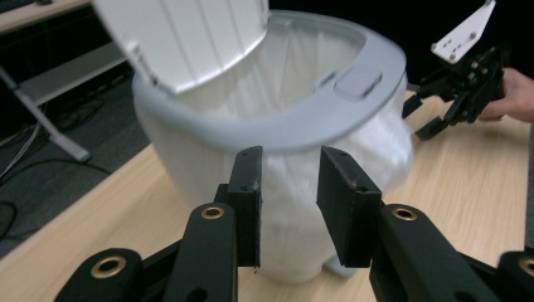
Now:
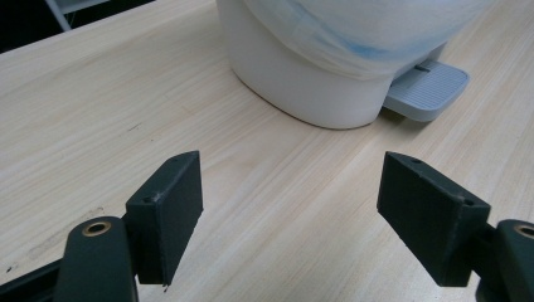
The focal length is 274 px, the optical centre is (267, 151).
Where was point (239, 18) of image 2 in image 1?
hidden
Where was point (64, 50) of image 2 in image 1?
[84, 224]
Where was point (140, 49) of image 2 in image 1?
[144, 215]
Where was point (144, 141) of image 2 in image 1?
out of view
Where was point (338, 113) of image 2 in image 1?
[294, 280]
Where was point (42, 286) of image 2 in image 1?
on the gripper
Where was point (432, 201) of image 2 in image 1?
on the gripper
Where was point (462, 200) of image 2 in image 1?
on the gripper
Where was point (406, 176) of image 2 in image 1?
on the gripper
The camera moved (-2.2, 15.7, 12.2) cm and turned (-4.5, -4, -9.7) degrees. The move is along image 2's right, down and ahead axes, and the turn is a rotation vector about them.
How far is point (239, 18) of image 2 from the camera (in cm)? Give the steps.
Same point in image 1: hidden, so can't triangulate
Depth by eye ≈ 20.6 cm
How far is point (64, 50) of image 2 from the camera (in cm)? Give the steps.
Same point in image 1: (84, 224)
Lens distortion: small
Without the rotation = (84, 224) rotated by (4.5, 4, 9.7) degrees = (105, 171)
Parallax in y = 171 - 50 = 121 px
Pixels from centre = 171 - 151 = 20 px
Depth = (focal length * move down - pixels from centre * move ahead) / parallax = (274 * 15.7 - 20 * 12.2) / 121 = (4301.8 - 244) / 121 = 4057.8 / 121 = 33.5 cm
